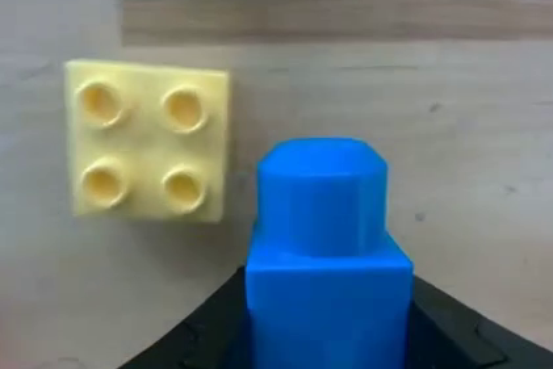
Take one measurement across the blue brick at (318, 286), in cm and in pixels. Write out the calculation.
Physical size ≈ 3.1 cm
Edges: (247, 286), (410, 286)
Size in the image = 410 - 247 = 163 px
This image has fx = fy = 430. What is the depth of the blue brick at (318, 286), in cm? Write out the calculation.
Distance = focal length * physical size / size in the image = 430 * 3.1 / 163 = 8.2 cm
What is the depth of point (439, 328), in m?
0.07
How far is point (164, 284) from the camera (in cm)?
11.9
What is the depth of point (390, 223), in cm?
11.7
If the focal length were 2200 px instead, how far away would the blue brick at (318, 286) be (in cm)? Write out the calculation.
Distance = focal length * physical size / size in the image = 2200 * 3.1 / 163 = 41.8 cm
